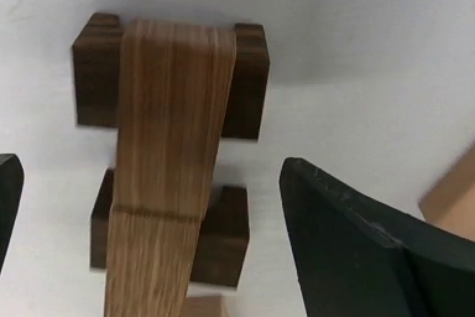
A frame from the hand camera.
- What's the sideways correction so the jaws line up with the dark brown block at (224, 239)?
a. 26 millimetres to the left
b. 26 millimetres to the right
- b
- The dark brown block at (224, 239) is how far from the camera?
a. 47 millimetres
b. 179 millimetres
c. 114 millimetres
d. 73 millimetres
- b
